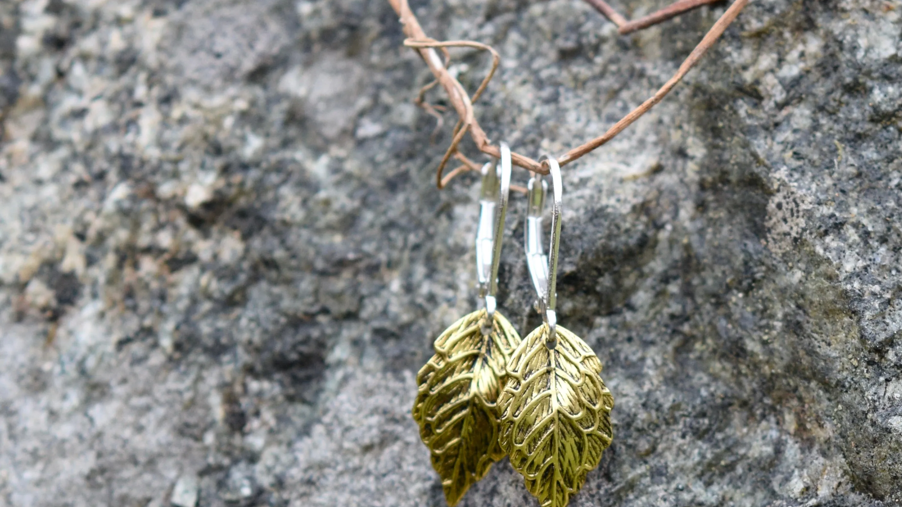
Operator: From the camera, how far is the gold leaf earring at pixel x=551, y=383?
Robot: That's 135 mm.
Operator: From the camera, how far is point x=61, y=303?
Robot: That's 156 mm.
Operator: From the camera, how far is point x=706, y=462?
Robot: That's 140 mm.
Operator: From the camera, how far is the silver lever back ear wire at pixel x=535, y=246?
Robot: That's 141 mm.
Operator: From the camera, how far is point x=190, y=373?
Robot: That's 151 mm.
